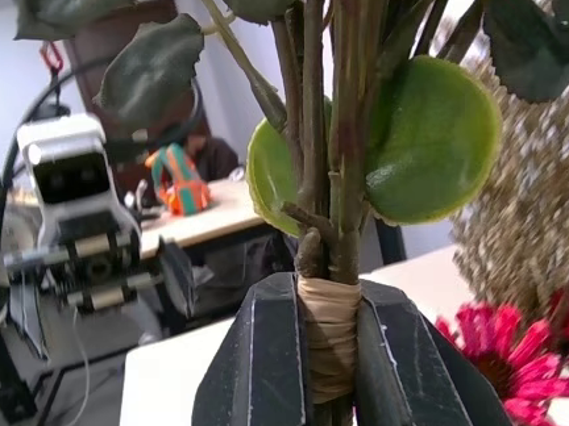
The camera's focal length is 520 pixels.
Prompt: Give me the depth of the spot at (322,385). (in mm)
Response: Roughly 83 mm

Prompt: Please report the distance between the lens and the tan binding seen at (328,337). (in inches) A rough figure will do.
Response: Roughly 3 in

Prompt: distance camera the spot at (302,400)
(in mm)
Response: Roughly 60 mm

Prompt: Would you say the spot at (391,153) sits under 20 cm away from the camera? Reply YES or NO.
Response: YES

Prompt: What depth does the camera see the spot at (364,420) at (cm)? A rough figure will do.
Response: Roughly 8 cm

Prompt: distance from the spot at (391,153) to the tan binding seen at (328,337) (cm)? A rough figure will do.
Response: Roughly 3 cm

